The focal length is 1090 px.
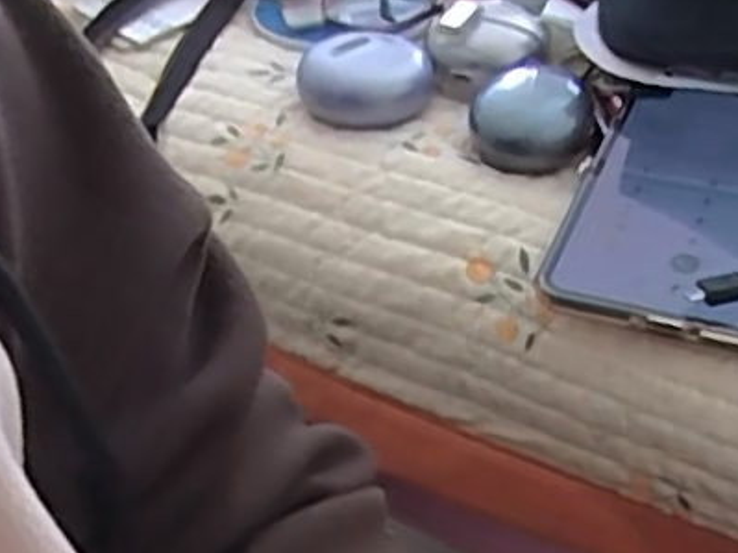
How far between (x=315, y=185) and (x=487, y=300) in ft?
0.322

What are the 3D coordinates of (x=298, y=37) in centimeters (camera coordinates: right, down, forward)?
(-3.5, -11.9, 54.9)

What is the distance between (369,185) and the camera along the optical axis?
0.459m

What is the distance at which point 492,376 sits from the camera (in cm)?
41.3

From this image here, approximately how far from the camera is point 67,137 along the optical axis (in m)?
0.254

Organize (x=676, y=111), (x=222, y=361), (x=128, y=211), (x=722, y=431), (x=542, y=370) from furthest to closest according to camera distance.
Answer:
1. (x=676, y=111)
2. (x=542, y=370)
3. (x=722, y=431)
4. (x=222, y=361)
5. (x=128, y=211)

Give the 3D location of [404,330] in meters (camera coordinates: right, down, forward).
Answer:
(0.014, 0.021, 0.435)

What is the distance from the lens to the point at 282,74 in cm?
52.6

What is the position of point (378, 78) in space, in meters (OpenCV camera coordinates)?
(0.004, -0.089, 0.492)

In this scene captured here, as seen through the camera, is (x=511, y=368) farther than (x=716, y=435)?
Yes

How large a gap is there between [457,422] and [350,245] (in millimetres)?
85

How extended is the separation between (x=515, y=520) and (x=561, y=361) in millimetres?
80

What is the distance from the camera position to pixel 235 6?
58.3 cm

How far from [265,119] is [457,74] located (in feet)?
0.300

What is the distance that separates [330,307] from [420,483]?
0.269 ft

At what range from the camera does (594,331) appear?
383mm

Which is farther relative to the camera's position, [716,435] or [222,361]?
[716,435]

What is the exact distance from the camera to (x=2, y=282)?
209mm

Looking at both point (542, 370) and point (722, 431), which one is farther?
point (542, 370)

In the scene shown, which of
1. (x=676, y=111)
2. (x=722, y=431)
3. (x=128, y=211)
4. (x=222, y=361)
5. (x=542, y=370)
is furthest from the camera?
(x=676, y=111)

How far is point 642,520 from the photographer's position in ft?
1.333

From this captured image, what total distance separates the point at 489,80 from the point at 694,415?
202 mm

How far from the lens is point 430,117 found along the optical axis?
49.0 cm
